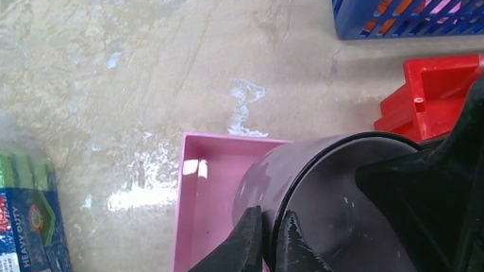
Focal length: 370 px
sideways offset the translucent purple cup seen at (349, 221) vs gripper right 39 millimeters
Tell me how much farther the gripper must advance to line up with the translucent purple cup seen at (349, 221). 27 millimeters
